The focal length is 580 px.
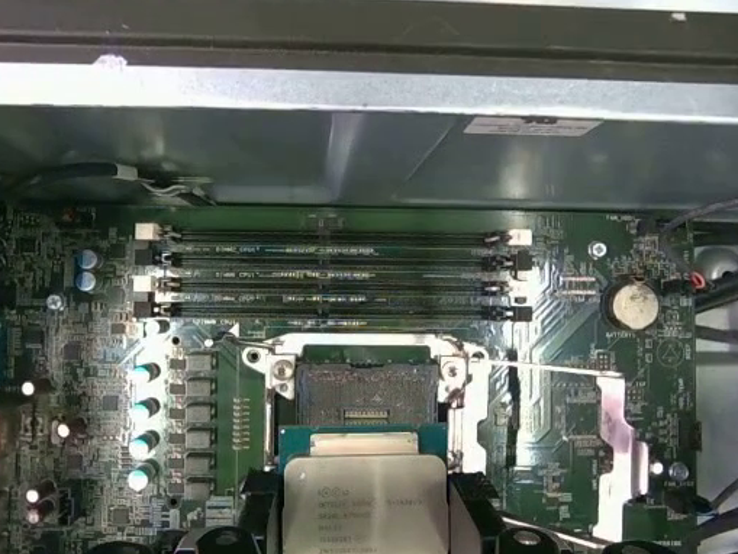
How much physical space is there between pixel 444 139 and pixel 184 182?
10.4cm

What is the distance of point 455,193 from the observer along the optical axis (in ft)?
0.741

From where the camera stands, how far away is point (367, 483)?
5.69 inches

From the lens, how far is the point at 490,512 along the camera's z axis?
0.126m

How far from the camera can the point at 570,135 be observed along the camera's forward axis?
0.146 metres

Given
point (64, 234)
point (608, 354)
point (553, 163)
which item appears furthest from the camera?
point (608, 354)

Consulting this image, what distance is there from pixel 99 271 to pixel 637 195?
217 mm

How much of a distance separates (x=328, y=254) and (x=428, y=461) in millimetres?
114

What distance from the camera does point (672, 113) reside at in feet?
0.329

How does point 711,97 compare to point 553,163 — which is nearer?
point 711,97

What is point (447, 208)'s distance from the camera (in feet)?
0.813

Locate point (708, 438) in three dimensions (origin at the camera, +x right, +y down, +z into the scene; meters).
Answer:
(0.155, 0.074, 0.271)

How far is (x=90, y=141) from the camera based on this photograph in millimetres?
154

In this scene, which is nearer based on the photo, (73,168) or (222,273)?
(73,168)

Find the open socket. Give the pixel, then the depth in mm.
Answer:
[361, 387], 239 mm

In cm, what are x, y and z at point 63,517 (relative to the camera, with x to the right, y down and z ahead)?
(-12.3, 9.7, 22.2)

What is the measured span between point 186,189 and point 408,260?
0.095 meters

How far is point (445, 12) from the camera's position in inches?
3.76
